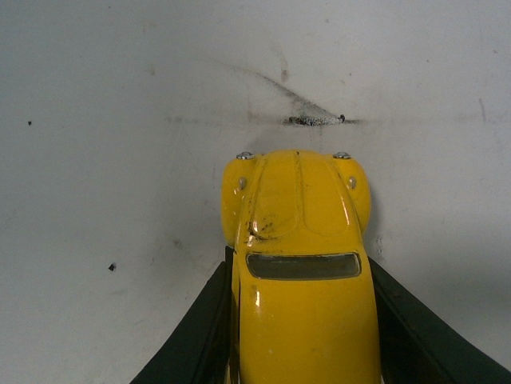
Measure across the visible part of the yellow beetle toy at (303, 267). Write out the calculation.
Real span ≈ 3.6 cm
Edge pixels: (233, 270), (369, 265)
Apparent span = √((369 − 233)² + (270 − 265)²) = 136 px
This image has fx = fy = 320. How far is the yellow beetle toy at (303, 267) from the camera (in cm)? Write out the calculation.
Depth = focal length × real span ÷ apparent span = 320 × 3.6 ÷ 136 = 8.5 cm
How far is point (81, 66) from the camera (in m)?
0.124
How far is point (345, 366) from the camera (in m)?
0.073
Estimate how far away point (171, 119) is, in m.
0.122
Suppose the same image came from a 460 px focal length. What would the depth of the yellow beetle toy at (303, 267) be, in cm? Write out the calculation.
Depth = focal length × real span ÷ apparent span = 460 × 3.6 ÷ 136 = 12.2 cm
